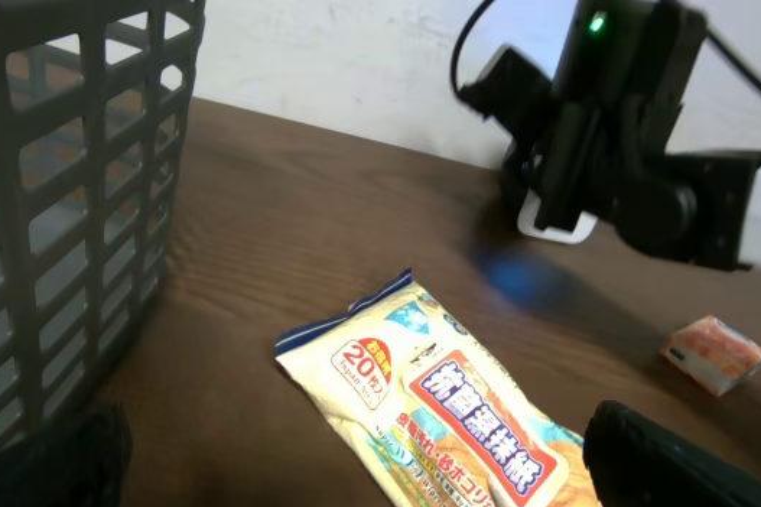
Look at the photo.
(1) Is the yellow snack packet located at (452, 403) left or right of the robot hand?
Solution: Right.
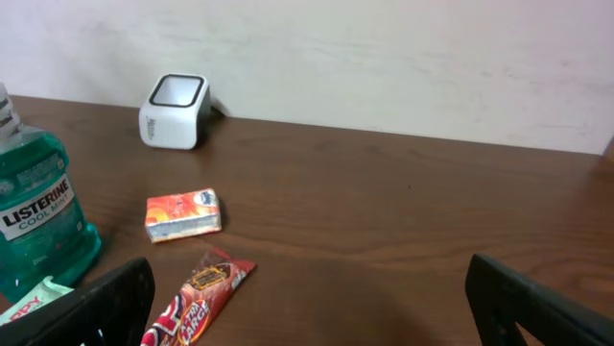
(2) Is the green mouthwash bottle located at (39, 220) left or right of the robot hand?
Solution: Left.
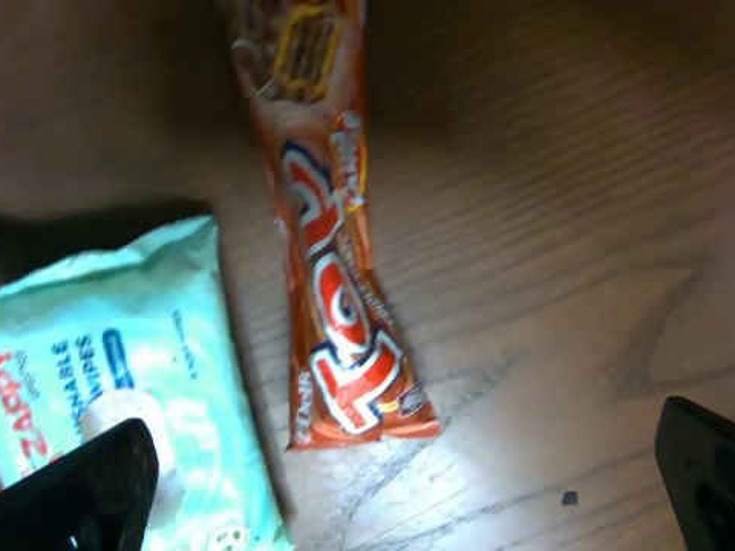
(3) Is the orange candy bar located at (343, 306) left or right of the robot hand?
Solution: Left.
